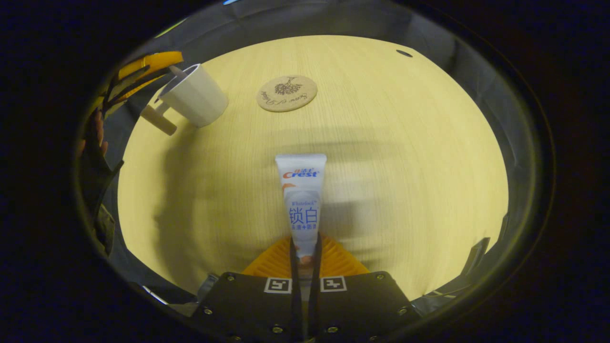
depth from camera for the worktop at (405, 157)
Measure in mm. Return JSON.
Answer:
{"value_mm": 160}
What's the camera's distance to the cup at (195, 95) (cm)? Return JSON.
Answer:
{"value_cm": 14.3}
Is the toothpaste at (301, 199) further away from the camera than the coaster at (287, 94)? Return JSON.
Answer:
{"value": false}
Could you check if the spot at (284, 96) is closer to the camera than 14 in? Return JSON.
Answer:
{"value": true}
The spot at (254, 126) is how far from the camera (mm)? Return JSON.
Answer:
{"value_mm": 192}
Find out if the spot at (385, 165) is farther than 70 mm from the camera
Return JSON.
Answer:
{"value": true}
